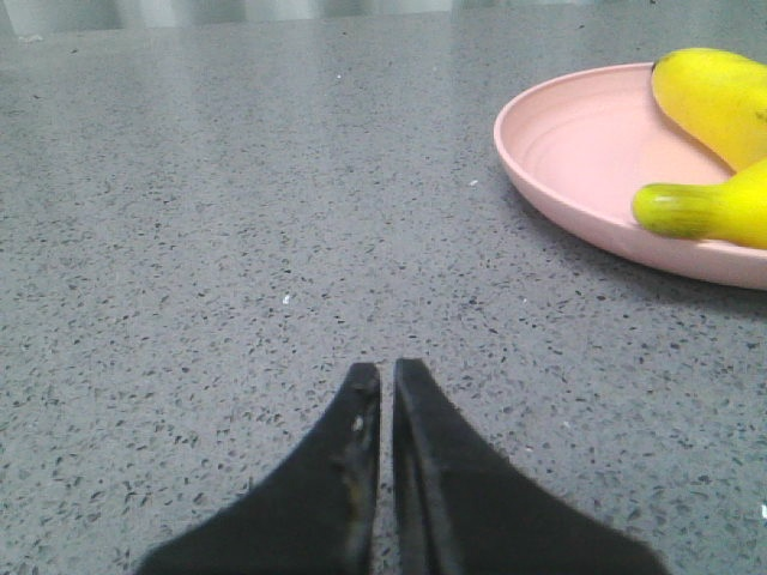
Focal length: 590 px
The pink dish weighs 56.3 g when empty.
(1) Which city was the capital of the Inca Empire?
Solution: The capital of the Inca Empire was Cusco, in what is now Peru.
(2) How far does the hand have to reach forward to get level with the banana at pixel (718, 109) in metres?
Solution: The remaining forward travel before the fingers are even with the banana at pixel (718, 109) is 0.172 m.
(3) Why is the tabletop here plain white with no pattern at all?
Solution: It isn't plain white; the surface is grey and covered in small speckles.
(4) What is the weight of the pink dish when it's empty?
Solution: 56.3 g
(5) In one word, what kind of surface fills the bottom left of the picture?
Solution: Countertop
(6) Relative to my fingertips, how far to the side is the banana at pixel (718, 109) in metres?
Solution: Measured left/right from the fingertips, the banana at pixel (718, 109) sits 0.151 m right.
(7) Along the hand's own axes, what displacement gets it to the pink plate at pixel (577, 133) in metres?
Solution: To land the fingertips on the pink plate at pixel (577, 133), translate the gripper 0.105 m right, 0.026 m up and 0.219 m forward.
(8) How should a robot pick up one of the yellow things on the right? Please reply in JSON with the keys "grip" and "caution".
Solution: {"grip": "close gently around the middle", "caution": "avoid squeezing hard or knocking the dish it rests on"}
